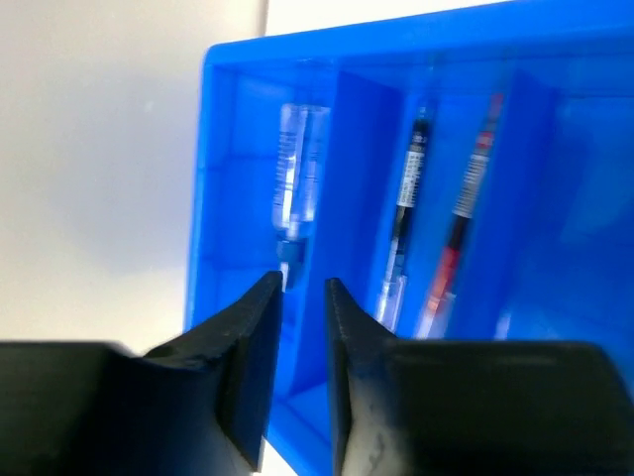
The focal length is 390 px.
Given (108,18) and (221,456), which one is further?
(108,18)

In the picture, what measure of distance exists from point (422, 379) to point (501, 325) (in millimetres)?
171

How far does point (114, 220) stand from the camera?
0.275 meters

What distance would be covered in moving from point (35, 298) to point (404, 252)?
0.238 meters

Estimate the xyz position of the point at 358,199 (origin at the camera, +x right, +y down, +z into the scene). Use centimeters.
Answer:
(2.3, -2.3, 21.6)

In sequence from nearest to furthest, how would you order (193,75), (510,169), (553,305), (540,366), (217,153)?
(540,366) → (510,169) → (553,305) → (217,153) → (193,75)

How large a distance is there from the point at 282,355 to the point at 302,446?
0.079 m

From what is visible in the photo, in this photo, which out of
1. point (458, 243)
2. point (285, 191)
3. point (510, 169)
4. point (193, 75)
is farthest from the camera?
point (193, 75)

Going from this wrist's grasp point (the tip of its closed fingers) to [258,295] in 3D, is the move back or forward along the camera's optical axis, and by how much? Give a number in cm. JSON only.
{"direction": "back", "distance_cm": 2.8}

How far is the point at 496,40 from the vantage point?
0.348 ft

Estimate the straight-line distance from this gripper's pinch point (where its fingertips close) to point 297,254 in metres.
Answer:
0.121

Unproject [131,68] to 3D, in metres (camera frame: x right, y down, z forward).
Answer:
(-0.124, -0.115, 0.257)

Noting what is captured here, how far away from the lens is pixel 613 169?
0.149 metres

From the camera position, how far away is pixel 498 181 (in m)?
0.143

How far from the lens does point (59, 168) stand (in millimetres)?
243

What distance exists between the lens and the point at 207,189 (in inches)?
9.45

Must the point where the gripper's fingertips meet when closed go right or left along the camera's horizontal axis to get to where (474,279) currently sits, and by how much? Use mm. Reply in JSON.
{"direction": "right", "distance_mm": 67}

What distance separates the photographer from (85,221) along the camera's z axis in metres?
0.262

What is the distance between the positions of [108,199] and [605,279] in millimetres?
288

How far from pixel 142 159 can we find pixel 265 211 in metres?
0.098

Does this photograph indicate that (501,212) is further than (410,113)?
No

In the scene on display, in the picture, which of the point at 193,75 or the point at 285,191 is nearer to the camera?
the point at 285,191

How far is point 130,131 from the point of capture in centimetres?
26.7

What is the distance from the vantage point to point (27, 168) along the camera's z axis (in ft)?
0.756

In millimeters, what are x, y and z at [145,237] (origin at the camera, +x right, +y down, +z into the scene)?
(-131, -3, 295)

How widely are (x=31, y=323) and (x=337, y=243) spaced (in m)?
0.210

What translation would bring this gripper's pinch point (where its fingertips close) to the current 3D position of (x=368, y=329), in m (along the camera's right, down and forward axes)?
(0.018, 0.004, -0.057)
